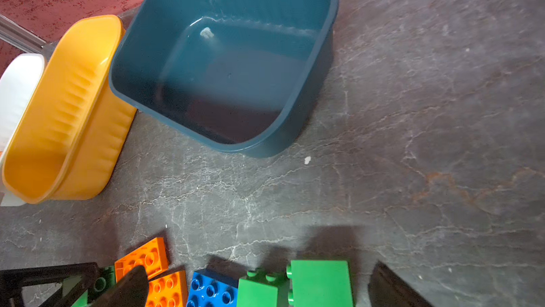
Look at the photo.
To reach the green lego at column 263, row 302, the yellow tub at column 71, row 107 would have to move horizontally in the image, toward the right.
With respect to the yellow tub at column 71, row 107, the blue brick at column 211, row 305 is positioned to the right in the frame.
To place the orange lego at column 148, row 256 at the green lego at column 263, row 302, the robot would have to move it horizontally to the right in the image.
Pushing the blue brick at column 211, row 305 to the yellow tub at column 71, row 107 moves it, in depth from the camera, farther
